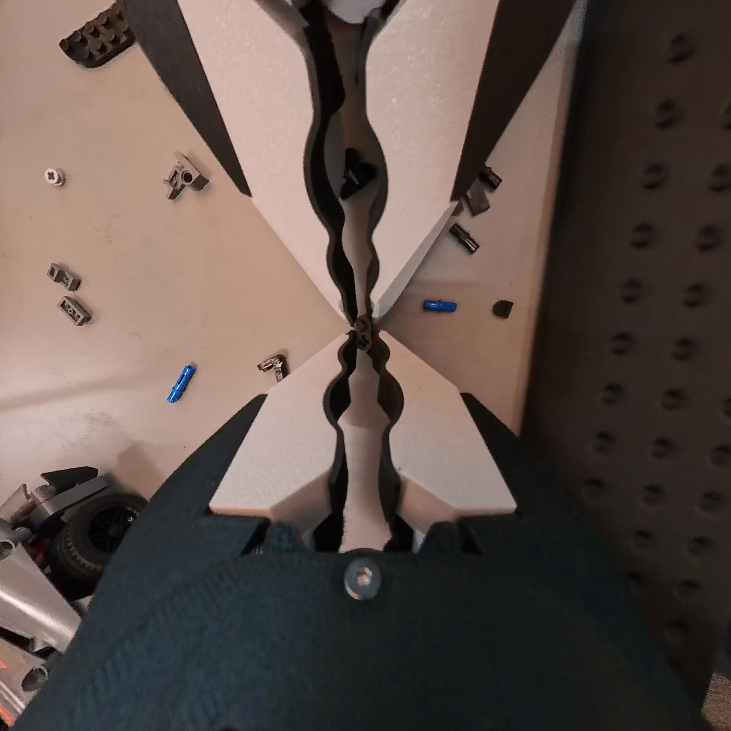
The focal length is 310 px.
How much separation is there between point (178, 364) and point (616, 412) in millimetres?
222

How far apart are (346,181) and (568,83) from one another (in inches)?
4.16

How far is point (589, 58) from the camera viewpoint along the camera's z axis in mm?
126

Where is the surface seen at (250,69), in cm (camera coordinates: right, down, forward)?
(-2.6, -6.6, 6.9)

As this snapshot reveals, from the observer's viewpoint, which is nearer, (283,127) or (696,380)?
(283,127)

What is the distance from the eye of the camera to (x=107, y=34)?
149mm

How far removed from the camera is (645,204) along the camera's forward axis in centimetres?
12.1

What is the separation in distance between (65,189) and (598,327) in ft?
0.912

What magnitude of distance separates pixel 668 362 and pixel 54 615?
0.290 metres

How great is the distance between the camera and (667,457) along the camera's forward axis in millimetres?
133

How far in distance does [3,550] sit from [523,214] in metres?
0.284

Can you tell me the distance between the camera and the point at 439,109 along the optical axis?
7.1 centimetres

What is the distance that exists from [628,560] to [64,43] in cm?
36.8

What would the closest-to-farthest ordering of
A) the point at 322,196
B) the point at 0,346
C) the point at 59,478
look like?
the point at 322,196 < the point at 59,478 < the point at 0,346

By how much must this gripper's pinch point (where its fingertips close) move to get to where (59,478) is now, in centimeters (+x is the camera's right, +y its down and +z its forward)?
(-16.7, 7.7, 1.5)

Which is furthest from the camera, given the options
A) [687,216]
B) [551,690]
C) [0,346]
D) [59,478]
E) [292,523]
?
[0,346]

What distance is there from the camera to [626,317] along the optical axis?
127 mm

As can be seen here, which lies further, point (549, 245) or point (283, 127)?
point (549, 245)

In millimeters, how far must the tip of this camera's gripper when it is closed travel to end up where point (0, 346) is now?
226

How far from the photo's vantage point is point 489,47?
0.203 ft

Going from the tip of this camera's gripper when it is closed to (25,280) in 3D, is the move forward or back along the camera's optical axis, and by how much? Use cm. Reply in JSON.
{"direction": "forward", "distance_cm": 2.8}

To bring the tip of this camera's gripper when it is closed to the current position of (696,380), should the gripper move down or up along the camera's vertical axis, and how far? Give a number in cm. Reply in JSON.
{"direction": "down", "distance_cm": 2.2}

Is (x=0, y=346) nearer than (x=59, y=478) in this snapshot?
No

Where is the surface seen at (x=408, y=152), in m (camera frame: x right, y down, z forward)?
(0.011, -0.054, 0.078)

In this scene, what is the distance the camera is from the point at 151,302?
0.566 feet

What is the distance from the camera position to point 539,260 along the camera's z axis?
0.147 meters

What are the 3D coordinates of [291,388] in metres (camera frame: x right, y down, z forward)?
(-0.023, 0.007, 0.097)
